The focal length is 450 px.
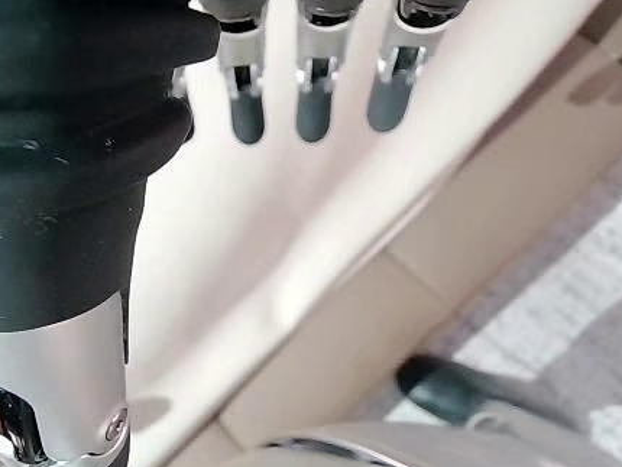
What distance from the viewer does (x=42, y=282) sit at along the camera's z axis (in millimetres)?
58

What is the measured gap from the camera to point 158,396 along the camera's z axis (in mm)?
321

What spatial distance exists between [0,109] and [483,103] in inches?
13.68

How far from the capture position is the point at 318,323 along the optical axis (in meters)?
0.391

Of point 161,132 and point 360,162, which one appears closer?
point 161,132

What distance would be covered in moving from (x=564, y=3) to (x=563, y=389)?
43.2 centimetres

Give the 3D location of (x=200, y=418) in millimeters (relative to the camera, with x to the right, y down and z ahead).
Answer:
(-90, 152, 360)

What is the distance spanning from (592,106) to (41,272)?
1.458ft

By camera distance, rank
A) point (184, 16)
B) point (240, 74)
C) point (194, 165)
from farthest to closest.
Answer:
point (194, 165), point (240, 74), point (184, 16)

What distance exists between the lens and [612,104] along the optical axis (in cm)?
40.6

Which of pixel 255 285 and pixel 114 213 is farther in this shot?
pixel 255 285

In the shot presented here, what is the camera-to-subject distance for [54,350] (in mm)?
64

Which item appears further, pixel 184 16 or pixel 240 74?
pixel 240 74

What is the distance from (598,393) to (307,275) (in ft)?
1.384

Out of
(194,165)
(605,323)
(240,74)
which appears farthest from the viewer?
(605,323)

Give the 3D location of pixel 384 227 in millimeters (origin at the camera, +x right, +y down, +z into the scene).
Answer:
(55, -4, 366)

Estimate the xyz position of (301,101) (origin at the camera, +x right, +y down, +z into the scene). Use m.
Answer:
(-0.004, -0.046, 0.164)

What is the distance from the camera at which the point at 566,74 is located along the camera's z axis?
1.320ft

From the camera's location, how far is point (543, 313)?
1.965 ft

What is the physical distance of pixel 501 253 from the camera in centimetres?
40.5

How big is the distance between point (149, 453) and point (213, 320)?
0.441ft

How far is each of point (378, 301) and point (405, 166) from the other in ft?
0.383

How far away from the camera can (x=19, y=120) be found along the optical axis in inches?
1.81
